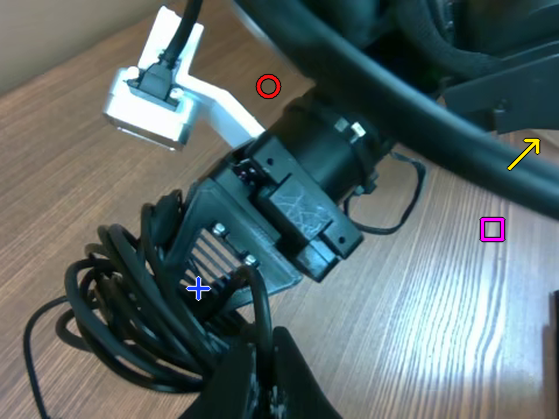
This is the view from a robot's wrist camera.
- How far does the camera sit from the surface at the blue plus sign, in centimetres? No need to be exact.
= 18
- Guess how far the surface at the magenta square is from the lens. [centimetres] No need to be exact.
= 58
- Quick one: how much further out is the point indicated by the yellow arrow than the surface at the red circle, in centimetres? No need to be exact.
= 20
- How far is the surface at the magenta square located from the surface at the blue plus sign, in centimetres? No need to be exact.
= 54
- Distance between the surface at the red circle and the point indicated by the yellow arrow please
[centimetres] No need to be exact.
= 58
